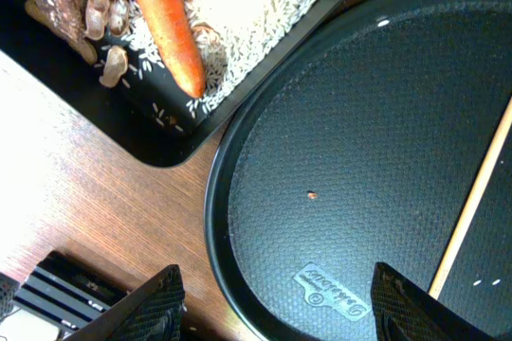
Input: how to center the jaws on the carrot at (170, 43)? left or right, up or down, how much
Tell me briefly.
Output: That's 6.5cm left and 6.0cm up.
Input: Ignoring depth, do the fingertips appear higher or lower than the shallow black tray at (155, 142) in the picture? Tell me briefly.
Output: The fingertips are lower in the picture.
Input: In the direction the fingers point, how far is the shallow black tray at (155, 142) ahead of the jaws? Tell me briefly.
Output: Looks like 13.5cm.
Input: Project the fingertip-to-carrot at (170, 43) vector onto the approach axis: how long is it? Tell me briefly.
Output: The carrot at (170, 43): 12.8cm.
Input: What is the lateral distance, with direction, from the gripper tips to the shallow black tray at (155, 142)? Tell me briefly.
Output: It comes to 8.8cm left.
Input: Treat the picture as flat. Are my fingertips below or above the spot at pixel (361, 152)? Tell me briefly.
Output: The fingertips appear below the spot at pixel (361, 152) in the picture.
